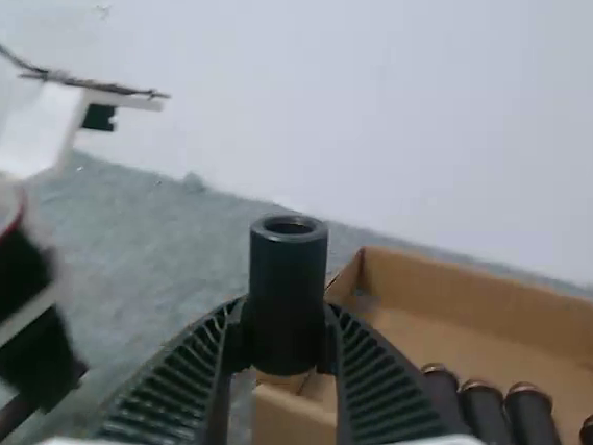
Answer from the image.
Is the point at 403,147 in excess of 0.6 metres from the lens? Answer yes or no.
No.

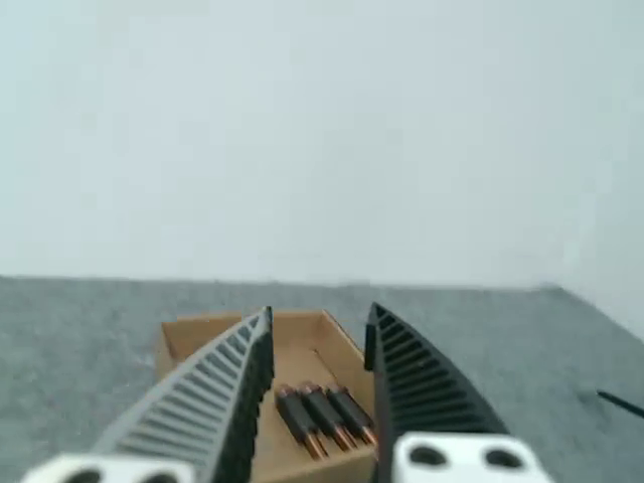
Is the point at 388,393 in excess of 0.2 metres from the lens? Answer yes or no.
No.

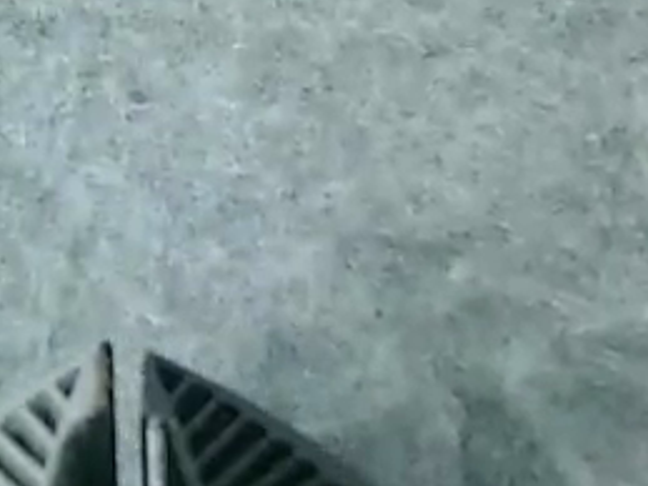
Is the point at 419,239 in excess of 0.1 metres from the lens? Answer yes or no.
Yes.

